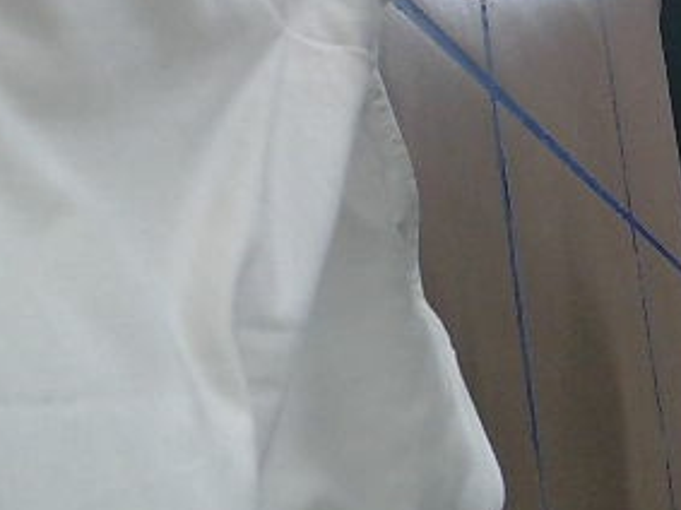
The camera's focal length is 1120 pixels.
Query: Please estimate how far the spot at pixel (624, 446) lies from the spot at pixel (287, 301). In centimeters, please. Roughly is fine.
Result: approx. 56 centimeters
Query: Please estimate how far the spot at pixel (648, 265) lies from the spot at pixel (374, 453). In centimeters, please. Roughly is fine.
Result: approx. 75 centimeters
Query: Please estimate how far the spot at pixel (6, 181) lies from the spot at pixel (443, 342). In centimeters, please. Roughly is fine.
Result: approx. 21 centimeters
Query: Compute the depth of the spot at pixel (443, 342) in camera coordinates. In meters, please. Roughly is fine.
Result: approx. 0.38 meters
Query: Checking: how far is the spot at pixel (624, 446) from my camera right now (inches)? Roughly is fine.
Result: approx. 31 inches
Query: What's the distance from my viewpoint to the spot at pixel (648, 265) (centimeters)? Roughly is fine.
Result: approx. 103 centimeters
